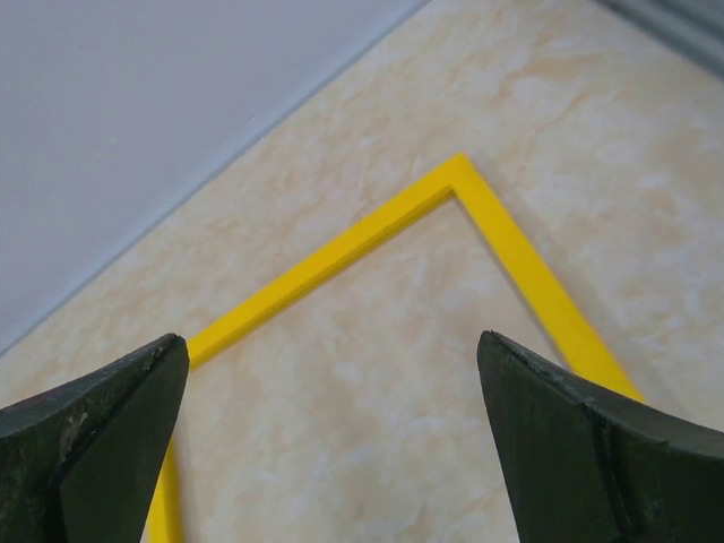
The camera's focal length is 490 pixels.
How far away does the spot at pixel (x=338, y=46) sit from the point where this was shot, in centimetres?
Estimated at 50 centimetres.

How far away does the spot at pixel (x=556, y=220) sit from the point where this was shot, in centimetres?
Estimated at 32 centimetres.

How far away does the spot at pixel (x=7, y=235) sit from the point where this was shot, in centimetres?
Estimated at 53 centimetres.

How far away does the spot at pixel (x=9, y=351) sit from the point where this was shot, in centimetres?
Estimated at 61 centimetres.

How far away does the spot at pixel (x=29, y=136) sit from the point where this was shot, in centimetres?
Estimated at 46 centimetres.

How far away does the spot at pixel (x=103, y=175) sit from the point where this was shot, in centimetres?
Estimated at 52 centimetres.

